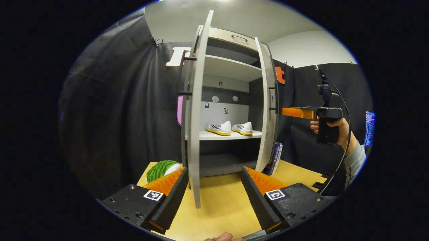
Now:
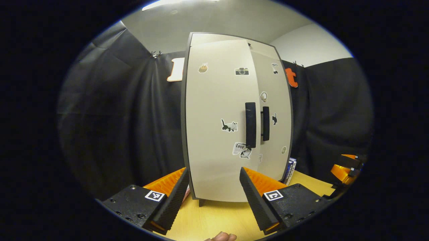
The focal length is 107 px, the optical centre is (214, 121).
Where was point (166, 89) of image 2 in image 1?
[163, 73]
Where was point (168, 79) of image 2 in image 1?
[167, 64]
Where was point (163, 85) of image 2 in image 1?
[161, 70]
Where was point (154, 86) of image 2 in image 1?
[151, 69]
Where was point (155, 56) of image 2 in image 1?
[157, 43]
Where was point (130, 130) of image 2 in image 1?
[125, 106]
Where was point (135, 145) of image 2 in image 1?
[127, 122]
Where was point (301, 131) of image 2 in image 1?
[286, 124]
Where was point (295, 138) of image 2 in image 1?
[280, 130]
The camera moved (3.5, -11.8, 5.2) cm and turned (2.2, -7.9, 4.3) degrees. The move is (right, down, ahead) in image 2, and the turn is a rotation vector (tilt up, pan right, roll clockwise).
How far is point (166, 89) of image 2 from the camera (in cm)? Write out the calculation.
Match in image 1: (163, 73)
Lens distortion: too large to triangulate
Estimated depth ≈ 82.2 cm
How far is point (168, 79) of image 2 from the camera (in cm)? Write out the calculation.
Match in image 1: (167, 64)
Lens distortion: too large to triangulate
Estimated depth ≈ 82.6 cm
